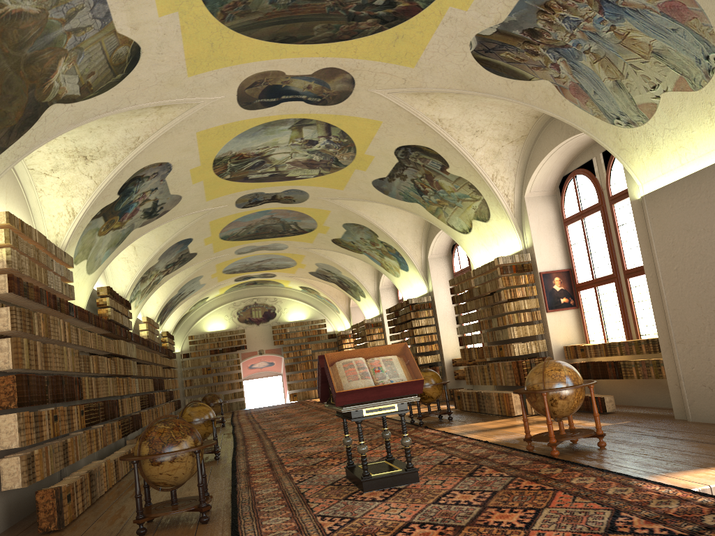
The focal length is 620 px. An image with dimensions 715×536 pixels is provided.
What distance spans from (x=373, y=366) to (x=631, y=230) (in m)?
7.30

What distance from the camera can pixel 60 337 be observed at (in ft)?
37.7

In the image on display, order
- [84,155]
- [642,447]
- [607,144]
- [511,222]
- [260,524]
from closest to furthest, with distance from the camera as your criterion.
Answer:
1. [260,524]
2. [642,447]
3. [607,144]
4. [84,155]
5. [511,222]

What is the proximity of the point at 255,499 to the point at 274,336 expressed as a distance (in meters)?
29.5

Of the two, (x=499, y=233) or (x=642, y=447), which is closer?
(x=642, y=447)

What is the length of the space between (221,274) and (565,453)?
25.0 meters

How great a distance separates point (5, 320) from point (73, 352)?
337 centimetres

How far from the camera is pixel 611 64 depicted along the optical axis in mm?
9872

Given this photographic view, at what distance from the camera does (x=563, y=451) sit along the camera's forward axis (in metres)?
9.43

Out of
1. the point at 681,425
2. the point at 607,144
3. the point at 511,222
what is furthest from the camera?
the point at 511,222

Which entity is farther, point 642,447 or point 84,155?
point 84,155

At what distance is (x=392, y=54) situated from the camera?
11.5m

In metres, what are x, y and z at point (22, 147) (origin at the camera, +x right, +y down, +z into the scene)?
(-5.08, -2.01, 9.39)

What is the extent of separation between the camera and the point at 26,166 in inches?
476

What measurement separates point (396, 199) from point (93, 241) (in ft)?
28.9

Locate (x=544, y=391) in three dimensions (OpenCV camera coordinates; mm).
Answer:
(2778, 1653, 9174)

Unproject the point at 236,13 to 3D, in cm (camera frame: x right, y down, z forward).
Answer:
(-189, -416, 965)

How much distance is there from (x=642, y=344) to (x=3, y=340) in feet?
36.6

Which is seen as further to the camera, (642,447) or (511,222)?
(511,222)

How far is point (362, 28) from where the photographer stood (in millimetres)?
10719

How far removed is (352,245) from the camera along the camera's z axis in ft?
84.2

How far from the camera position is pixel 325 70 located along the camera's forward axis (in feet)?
39.7

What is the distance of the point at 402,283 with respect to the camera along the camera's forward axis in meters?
25.5
